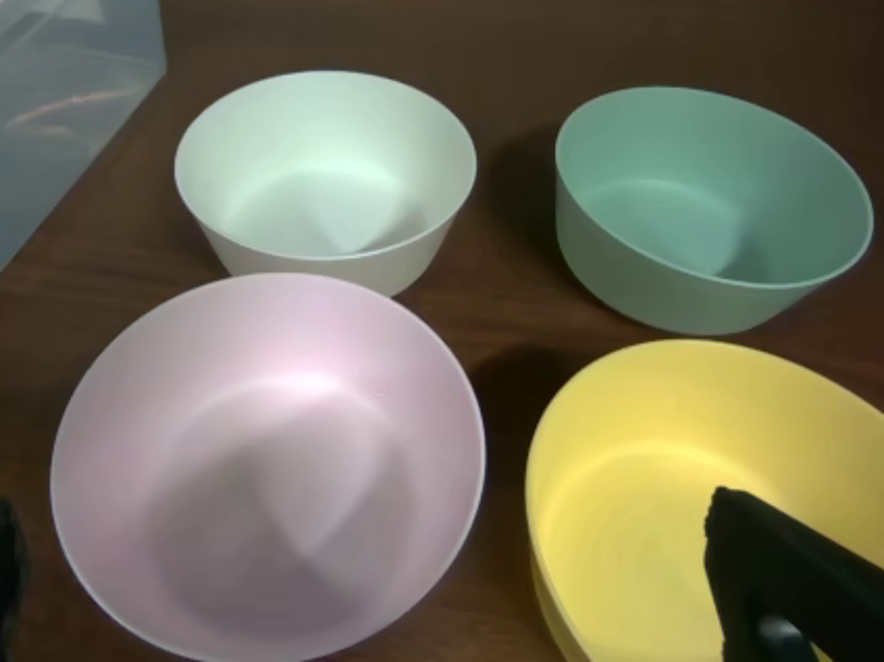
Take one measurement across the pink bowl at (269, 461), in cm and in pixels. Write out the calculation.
Actual span ≈ 12.0 cm
Opposite edges: (53, 468), (483, 468)
Apparent span = 483 − 53 = 430 px
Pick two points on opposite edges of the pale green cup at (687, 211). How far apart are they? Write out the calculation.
Actual span ≈ 11.3 cm
Opposite edges: (558, 211), (870, 211)
Apparent span = 870 − 558 = 312 px
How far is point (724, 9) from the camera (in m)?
0.464
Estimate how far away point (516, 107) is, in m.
0.382
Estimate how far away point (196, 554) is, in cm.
21.5
